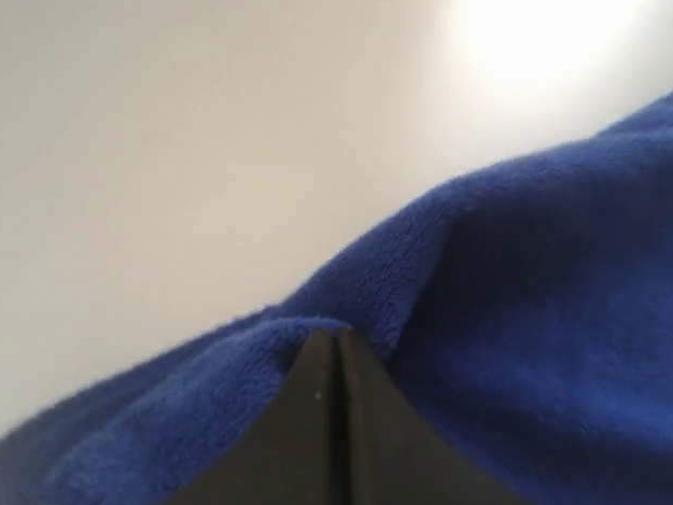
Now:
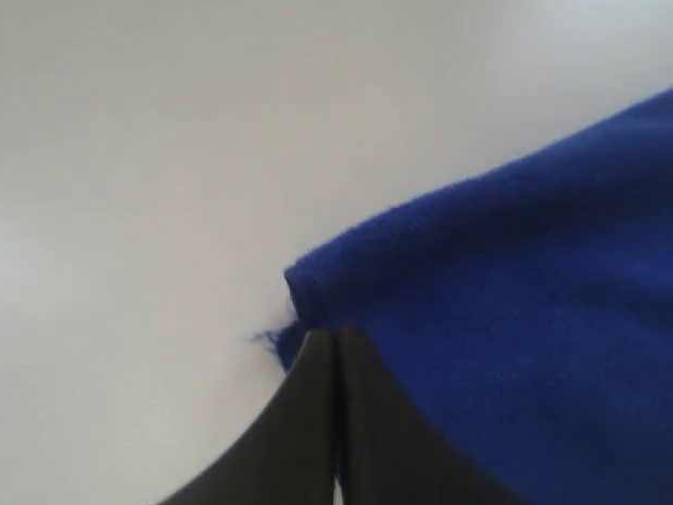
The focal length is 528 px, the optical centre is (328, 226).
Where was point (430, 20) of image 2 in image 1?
[240, 125]
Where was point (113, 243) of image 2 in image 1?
out of view
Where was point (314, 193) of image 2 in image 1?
[89, 322]
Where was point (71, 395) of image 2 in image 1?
out of view
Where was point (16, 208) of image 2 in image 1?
out of view
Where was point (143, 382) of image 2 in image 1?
out of view
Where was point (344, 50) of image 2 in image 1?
[143, 158]
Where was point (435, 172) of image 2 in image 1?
[241, 284]
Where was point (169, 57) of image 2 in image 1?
out of view
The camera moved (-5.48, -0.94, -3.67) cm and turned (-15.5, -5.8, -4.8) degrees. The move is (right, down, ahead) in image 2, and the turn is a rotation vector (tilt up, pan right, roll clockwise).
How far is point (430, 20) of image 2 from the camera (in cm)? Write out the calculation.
In image 1: (240, 125)
Lens distortion: small
Corrected for the turn = (240, 125) rotated by (15.5, 5.8, 4.8) degrees = (304, -39)
Disparity in x = 304 - 430 = -126 px
Pixels from centre = 304 - 328 = -24 px
Depth = (focal length * move right - pixels from centre * move ahead) / disparity = (528 * (-5.48) - (-24) * (-3.67)) / (-126) = (-2893.44 - 88.08) / (-126) = -2981.52 / (-126) = 23.7 cm
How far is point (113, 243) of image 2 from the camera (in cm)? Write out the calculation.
In image 1: out of view, so can't triangulate
Depth ≈ 22.1 cm
